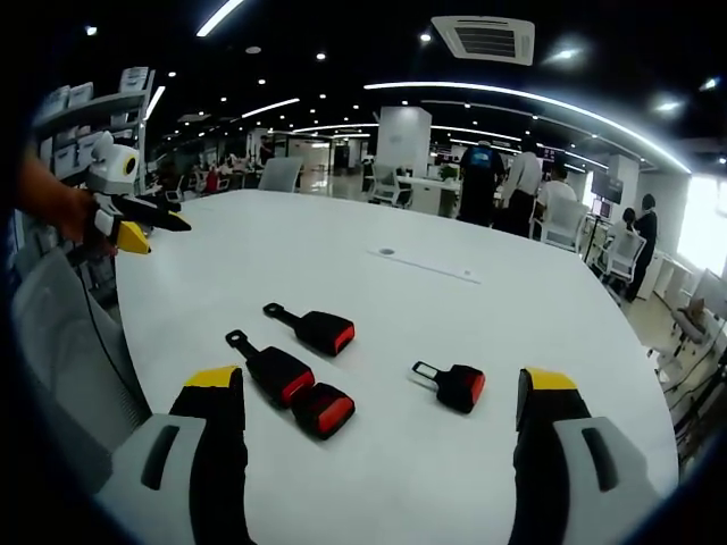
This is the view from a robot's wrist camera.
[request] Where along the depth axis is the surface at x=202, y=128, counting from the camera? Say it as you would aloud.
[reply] Sixteen feet
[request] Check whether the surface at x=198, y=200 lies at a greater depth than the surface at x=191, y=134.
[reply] No
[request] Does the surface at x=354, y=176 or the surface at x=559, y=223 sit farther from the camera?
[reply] The surface at x=354, y=176
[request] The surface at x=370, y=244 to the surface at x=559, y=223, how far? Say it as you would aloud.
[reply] Eight feet
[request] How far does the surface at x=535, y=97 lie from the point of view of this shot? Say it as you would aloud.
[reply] Eight feet
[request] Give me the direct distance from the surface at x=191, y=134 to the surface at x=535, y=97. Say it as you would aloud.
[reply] Twenty-seven feet
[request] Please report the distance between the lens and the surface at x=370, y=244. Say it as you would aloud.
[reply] Two feet
